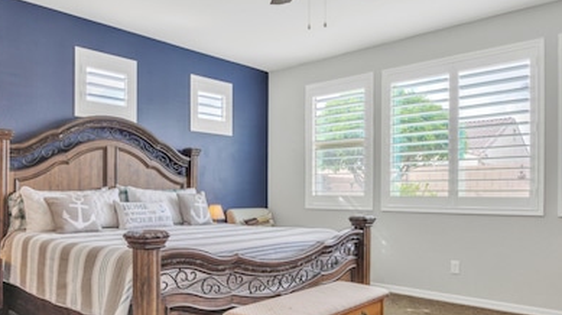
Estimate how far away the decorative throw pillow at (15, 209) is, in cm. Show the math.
Edge pixels: (15, 191), (16, 230)
Physical span ≈ 32.3 cm
Span in the image = √((16 - 15)² + (230 - 191)²) = 39 px
Focal length ≈ 460 px
Depth = focal length × physical span / span in the image = 460 × 32.3 / 39 = 381.0 cm
